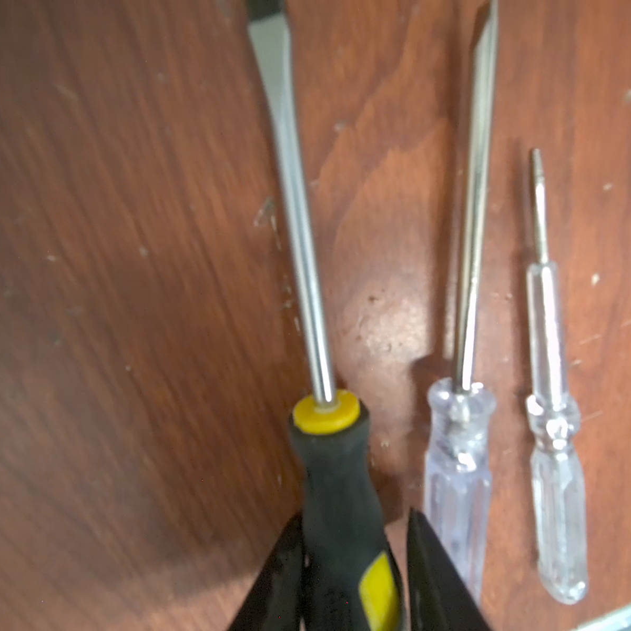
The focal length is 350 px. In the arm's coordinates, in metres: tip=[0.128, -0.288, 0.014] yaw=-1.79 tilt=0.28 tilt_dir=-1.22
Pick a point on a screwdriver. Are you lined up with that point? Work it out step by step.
Screwdriver: at (351, 572)
Spot straight below the gripper: (361, 520)
Offset right in the picture ≈ -0.007 m
Offset up in the picture ≈ 0.009 m, after correcting for the viewing angle (in raw pixels, the point is below the landing spot)
Picture right, in the arm's axes = (cos(yaw), sin(yaw)) = (cos(-1.79), sin(-1.79)) = (-0.217, -0.976)
Picture up, in the arm's axes = (-sin(yaw), cos(yaw)) = (0.976, -0.217)
Move = offset right × picture right + offset up × picture up = -0.007 × (-0.217, -0.976) + 0.009 × (0.976, -0.217) = (0.010, 0.005) m
Goal = tip + move = (0.128, -0.288) + (0.010, 0.005) = (0.138, -0.283) m
Distance to move = √(0.010² + 0.005²) = 0.011 m
Lined up (within 0.02 m)? 0.011 < 0.02, so yes
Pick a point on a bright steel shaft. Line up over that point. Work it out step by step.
Bright steel shaft: at (484, 56)
Spot straight below the gripper: (361, 520)
Offset right in the picture ≈ 0.024 m
Offset up in the picture ≈ 0.103 m
Picture right, in the arm's axes = (cos(yaw), sin(yaw)) = (cos(-1.79), sin(-1.79)) = (-0.217, -0.976)
Picture up, in the arm's axes = (-sin(yaw), cos(yaw)) = (0.976, -0.217)
Move = offset right × picture right + offset up × picture up = 0.024 × (-0.217, -0.976) + 0.103 × (0.976, -0.217) = (0.095, -0.046) m
Goal = tip + move = (0.128, -0.288) + (0.095, -0.046) = (0.223, -0.334) m
Distance to move = √(0.095² + (-0.046)²) = 0.106 m
Lined up before moving (within 0.02 m)? 0.106 ≥ 0.02, so no
